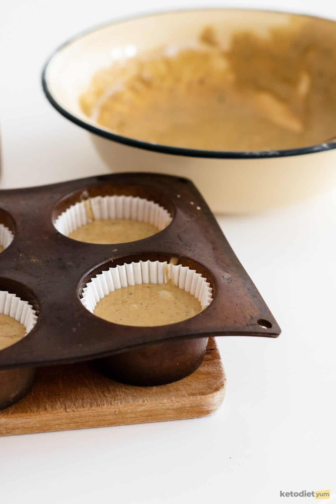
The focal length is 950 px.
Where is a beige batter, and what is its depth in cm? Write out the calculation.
Pixel: (148, 305)
Opposite edges: (95, 307), (199, 303)
Size in the image = √((199 - 95)² + (307 - 303)²) = 104 px
Actual size ≈ 5.3 cm
Depth = focal length × actual size / size in the image = 950 × 5.3 / 104 = 48.4 cm
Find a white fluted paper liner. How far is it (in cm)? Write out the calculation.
Pixel: (146, 277)
Opposite edges: (86, 284), (205, 279)
Size in the image = √((205 - 86)² + (284 - 279)²) = 119 px
Actual size ≈ 6.3 cm
Depth = focal length × actual size / size in the image = 950 × 6.3 / 119 = 50.3 cm
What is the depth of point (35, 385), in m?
0.477
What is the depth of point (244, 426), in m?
0.482
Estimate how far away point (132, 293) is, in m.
0.501
